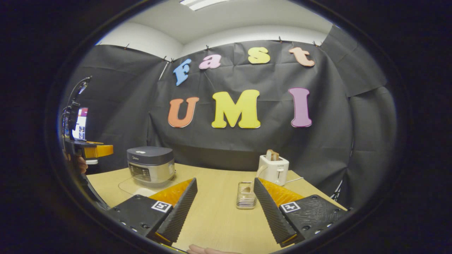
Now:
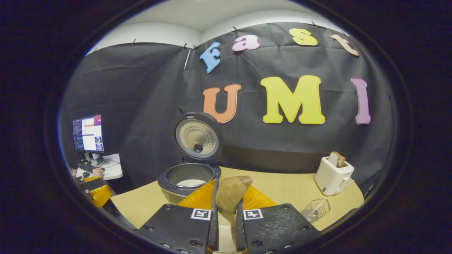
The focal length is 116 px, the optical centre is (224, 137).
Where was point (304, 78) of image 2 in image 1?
[246, 92]
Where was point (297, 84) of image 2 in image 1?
[239, 97]
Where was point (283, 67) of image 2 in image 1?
[232, 83]
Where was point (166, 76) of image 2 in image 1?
[143, 84]
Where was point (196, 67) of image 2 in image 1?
[169, 79]
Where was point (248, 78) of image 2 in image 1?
[205, 92]
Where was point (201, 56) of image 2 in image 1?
[174, 70]
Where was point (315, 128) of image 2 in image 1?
[253, 131]
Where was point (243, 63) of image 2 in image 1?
[204, 80]
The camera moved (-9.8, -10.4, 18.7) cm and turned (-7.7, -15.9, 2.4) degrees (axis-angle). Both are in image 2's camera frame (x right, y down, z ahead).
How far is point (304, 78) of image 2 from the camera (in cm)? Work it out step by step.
Match in image 1: (246, 92)
Lens distortion: too large to triangulate
Depth: about 45.6 cm
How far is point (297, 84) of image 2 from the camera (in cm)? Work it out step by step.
Match in image 1: (239, 97)
Lens distortion: too large to triangulate
Depth: about 49.8 cm
